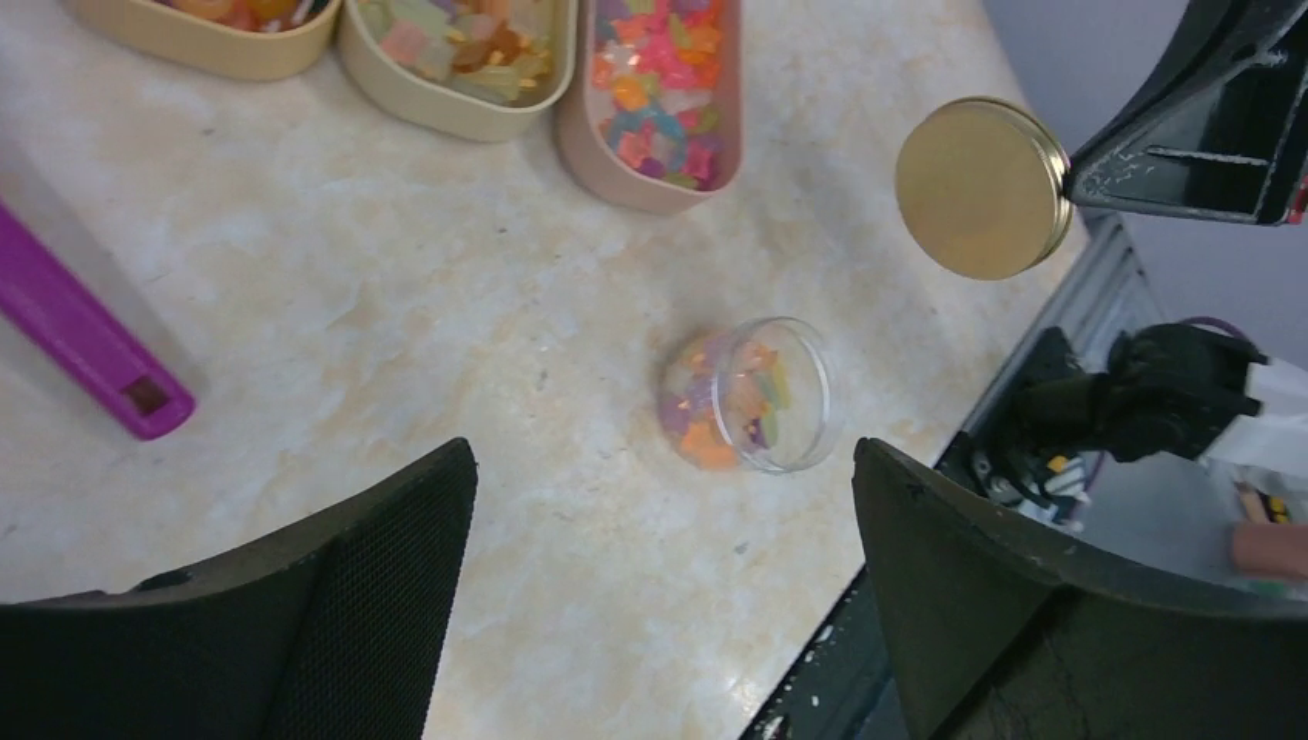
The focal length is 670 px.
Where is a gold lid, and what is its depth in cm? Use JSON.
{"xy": [983, 165], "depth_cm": 28.8}
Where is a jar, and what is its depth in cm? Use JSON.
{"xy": [747, 417], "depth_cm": 34.7}
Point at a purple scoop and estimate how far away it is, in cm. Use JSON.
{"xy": [51, 309], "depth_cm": 21.8}
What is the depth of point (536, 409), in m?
0.337
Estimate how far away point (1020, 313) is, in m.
0.598
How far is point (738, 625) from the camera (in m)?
0.386
